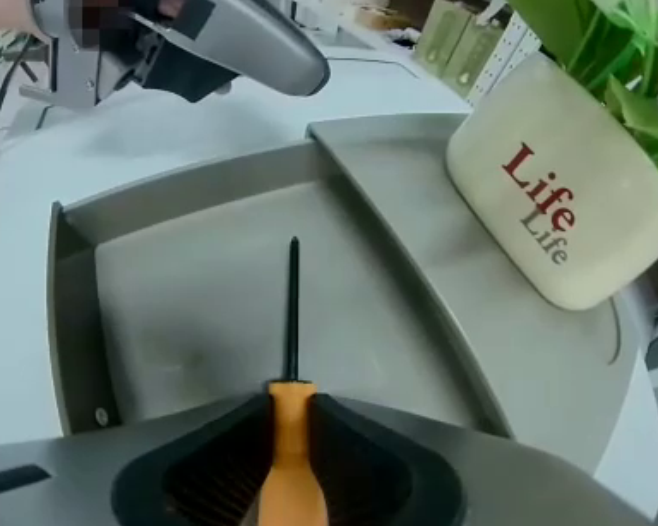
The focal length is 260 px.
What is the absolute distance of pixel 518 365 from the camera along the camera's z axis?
9.3 centimetres

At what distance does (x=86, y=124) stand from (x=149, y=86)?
0.321 feet

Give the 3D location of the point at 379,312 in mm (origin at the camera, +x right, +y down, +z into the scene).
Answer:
(27, 26, 137)

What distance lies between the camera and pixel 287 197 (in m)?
0.16

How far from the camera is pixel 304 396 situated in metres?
0.10

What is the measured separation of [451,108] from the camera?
315mm

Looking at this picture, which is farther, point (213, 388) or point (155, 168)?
point (155, 168)

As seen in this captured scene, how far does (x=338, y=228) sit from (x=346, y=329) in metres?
0.06

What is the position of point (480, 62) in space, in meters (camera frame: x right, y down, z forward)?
(0.543, -0.686, 0.721)

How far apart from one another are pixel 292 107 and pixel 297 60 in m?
0.14

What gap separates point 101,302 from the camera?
10.2 centimetres

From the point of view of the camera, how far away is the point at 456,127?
0.18 metres

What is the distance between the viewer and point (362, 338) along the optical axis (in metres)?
0.13

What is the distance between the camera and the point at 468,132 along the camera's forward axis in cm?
12.4

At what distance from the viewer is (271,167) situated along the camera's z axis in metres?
0.14

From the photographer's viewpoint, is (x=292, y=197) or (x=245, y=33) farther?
(x=292, y=197)

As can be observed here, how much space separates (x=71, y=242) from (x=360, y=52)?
1.528 feet

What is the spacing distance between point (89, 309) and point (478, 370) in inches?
6.79

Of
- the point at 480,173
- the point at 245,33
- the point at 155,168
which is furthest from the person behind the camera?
the point at 155,168

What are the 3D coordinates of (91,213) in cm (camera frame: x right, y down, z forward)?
(-11.9, -2.7, 9.8)

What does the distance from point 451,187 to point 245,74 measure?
0.392ft

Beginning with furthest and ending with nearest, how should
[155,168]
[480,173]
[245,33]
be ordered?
[155,168], [480,173], [245,33]

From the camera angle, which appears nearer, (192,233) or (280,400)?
(280,400)
